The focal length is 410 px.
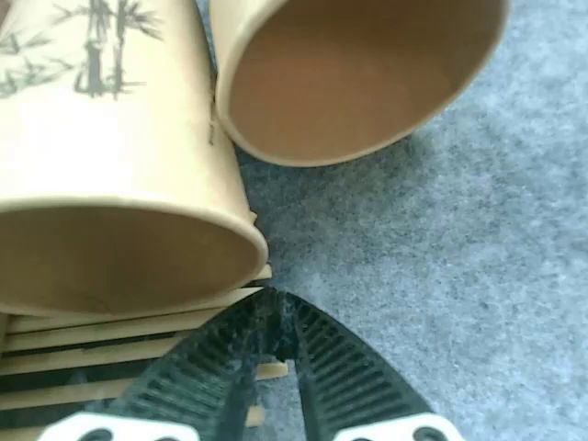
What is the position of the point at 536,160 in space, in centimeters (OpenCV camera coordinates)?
(7.4, -2.0, 13.4)

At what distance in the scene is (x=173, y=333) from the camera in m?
0.135

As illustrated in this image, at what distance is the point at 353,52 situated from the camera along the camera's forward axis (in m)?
0.135

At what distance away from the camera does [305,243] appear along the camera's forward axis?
139 millimetres

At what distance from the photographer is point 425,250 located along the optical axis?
0.135m

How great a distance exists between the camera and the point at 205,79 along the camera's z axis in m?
0.109

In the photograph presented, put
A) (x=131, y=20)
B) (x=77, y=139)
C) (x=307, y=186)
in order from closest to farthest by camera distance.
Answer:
(x=77, y=139)
(x=131, y=20)
(x=307, y=186)

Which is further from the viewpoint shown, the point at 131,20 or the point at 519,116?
the point at 519,116

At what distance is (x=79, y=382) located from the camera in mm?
136

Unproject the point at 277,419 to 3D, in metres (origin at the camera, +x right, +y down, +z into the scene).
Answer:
(-0.009, 0.063, 0.131)

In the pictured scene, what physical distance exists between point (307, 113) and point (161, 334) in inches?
3.39

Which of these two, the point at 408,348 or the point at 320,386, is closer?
the point at 320,386

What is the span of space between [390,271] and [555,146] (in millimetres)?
66

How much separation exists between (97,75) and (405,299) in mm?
105

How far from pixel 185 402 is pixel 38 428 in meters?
0.090

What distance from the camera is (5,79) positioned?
0.083m

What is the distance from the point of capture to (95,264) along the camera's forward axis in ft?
0.428

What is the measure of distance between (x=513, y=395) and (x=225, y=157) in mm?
110

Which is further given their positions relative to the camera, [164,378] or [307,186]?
[307,186]

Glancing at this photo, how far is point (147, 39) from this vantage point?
9.7cm

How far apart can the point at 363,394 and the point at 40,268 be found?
9.5 centimetres

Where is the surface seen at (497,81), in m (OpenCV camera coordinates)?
(0.064, -0.047, 0.139)

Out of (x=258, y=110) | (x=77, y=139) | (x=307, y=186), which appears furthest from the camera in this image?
(x=307, y=186)
